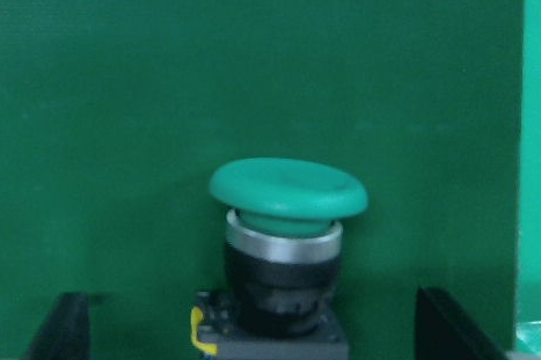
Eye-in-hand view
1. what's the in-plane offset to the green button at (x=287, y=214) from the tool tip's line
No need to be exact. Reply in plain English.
I'd say 0.01m to the right and 0.03m up.
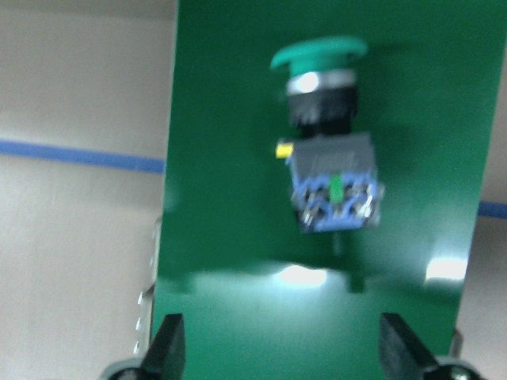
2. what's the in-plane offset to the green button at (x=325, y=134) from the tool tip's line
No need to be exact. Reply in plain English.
I'd say 0.02m to the right and 0.08m up.
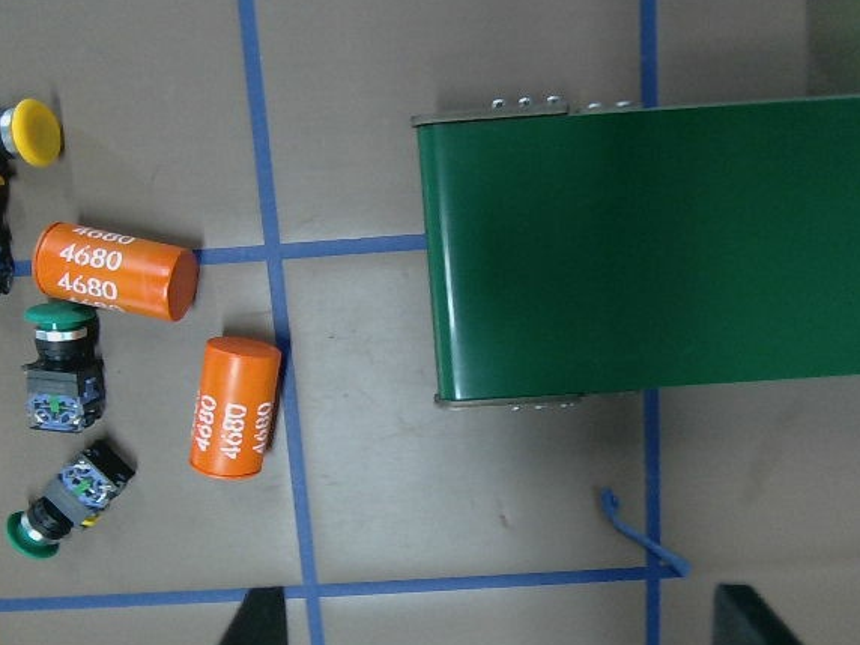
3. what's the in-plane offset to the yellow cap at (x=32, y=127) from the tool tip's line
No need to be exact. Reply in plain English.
I'd say 0.26m to the left and 0.16m up.
